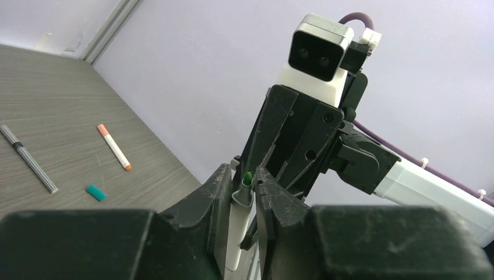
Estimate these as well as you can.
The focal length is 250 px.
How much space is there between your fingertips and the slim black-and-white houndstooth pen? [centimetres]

About 38.6 cm

